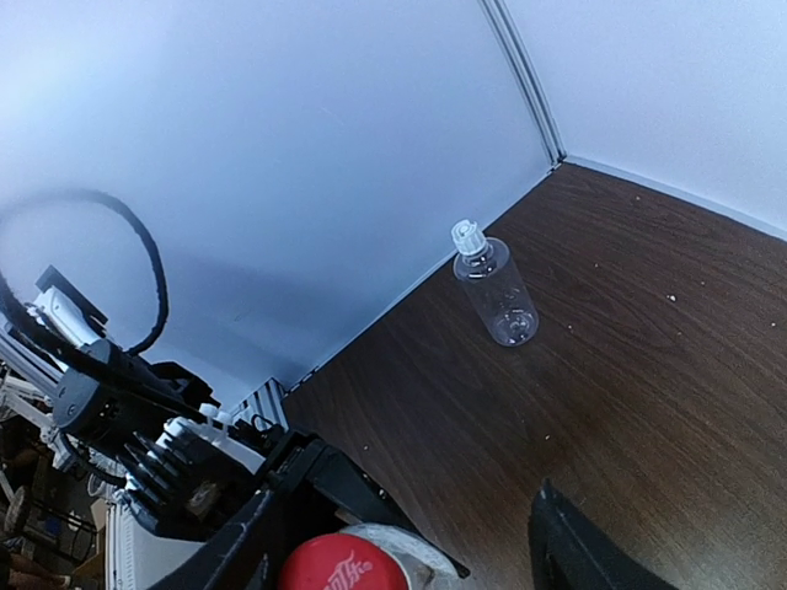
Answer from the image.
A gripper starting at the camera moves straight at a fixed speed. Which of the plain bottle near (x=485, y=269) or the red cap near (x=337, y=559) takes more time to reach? The plain bottle.
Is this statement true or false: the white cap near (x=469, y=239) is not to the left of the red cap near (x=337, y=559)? True.
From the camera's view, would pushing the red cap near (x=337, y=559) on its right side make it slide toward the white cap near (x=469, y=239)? No.
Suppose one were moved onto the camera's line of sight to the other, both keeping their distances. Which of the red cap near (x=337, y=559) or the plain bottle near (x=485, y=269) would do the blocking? The red cap.
